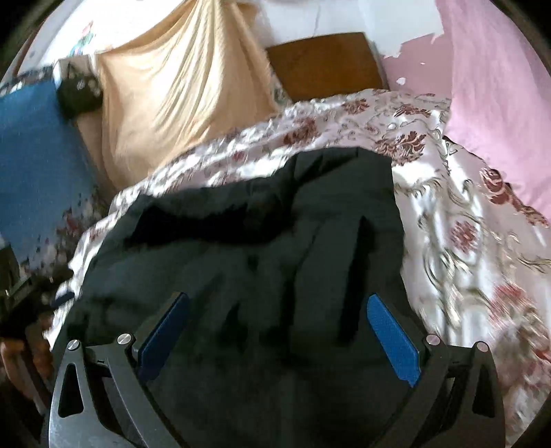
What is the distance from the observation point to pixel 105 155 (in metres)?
0.951

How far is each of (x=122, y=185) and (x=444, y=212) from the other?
148.7 centimetres

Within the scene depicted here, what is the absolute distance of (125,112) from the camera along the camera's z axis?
924 millimetres

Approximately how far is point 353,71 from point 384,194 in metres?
1.357

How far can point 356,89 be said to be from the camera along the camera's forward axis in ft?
3.566

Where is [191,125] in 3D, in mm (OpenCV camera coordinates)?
(-440, -558, 936)

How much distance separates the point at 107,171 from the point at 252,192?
1.365 metres

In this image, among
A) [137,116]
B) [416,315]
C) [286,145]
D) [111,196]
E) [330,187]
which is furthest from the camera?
[111,196]

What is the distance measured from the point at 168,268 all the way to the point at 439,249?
26.2 centimetres

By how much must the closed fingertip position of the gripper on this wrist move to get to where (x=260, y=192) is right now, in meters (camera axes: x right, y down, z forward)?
(-0.019, -0.082, 0.099)

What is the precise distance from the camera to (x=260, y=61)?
1.021 meters

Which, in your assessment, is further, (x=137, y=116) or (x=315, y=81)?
(x=315, y=81)

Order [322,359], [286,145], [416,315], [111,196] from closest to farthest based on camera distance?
[322,359] < [416,315] < [286,145] < [111,196]

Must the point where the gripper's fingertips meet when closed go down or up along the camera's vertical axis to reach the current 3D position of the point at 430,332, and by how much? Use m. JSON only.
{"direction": "down", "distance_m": 0.042}

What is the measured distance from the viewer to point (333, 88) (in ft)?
3.641

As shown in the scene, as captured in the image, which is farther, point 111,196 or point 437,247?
point 111,196

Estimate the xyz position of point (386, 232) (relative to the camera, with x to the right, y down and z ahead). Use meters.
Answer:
(0.105, -0.001, 0.183)

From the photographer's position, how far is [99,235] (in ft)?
1.367

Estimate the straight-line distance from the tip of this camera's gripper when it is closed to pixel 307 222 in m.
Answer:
0.103

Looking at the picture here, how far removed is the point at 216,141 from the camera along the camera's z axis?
89.7cm

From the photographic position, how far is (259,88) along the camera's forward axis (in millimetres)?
1125

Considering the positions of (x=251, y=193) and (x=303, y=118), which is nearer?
(x=251, y=193)

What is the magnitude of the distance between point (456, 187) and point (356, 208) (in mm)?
154

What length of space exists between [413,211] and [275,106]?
125.3 centimetres

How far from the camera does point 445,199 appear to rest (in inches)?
7.54

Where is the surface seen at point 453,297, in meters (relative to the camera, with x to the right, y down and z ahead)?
(0.144, 0.052, 0.122)

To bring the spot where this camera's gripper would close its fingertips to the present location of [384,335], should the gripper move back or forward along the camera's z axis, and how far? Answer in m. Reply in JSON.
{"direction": "back", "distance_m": 0.045}
